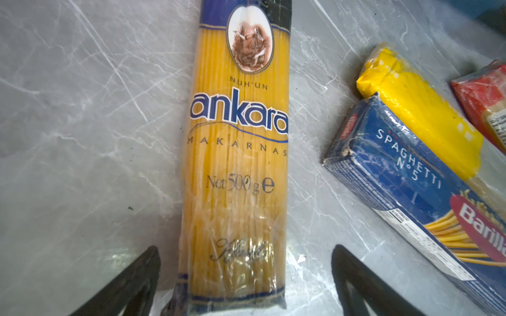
Operator: How far is the Barilla box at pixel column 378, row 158 from me, looking through this camera? Answer in cm.
Robot: The depth is 13.9 centimetres.
Operator: Where does the Barilla box sit laterally compared with the fingertips? Answer in cm.
Robot: I'd say 10.5 centimetres to the right.
Operator: In the gripper's own coordinates, how far up or down is the Barilla box from its approach axis? Answer in cm.
Robot: Roughly 2.3 centimetres up.
